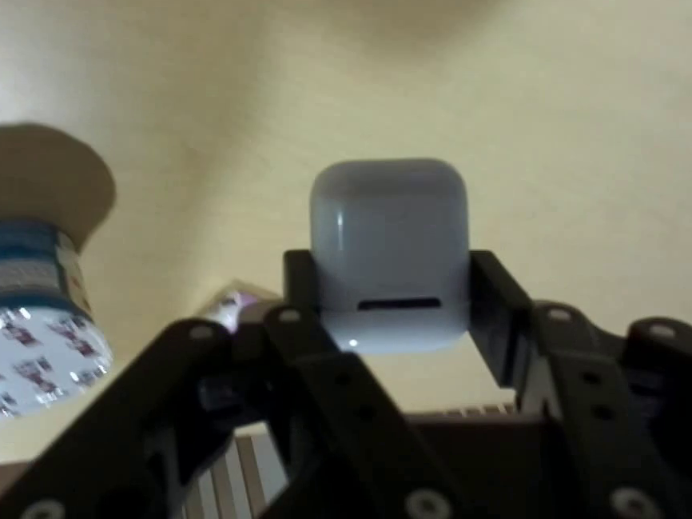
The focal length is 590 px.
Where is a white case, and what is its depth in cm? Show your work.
Pixel: (389, 238)
Opposite edges: (387, 160), (394, 353)
Size in the image = sqrt((394 - 387)^2 + (353 - 160)^2) = 193 px
True size ≈ 5.3 cm
Distance = focal length * true size / size in the image = 590 * 5.3 / 193 = 16.2 cm
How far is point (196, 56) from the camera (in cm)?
31.2
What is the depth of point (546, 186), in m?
0.512
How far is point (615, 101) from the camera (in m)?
0.459
